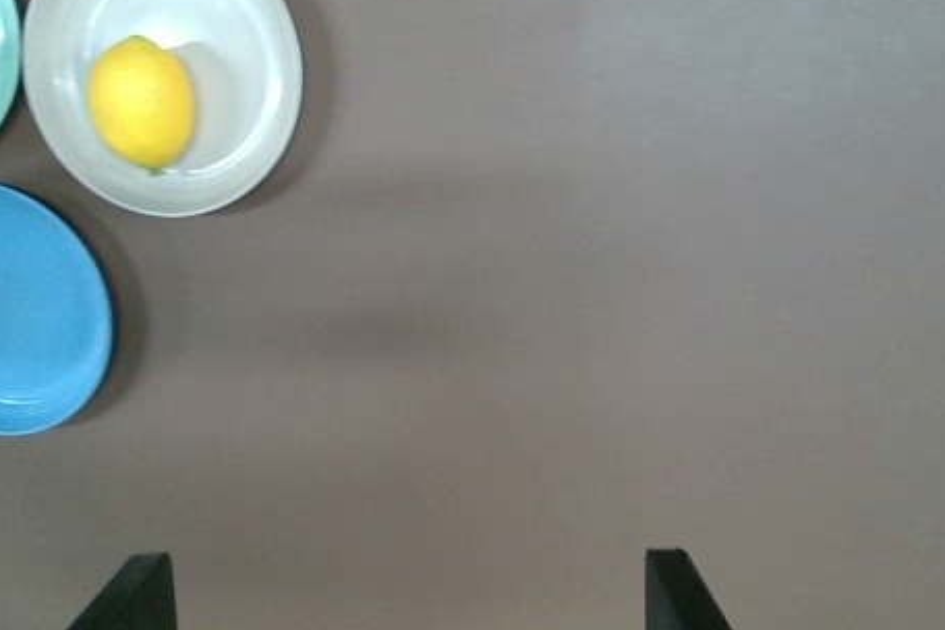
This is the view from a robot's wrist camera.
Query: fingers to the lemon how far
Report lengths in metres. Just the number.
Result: 0.422
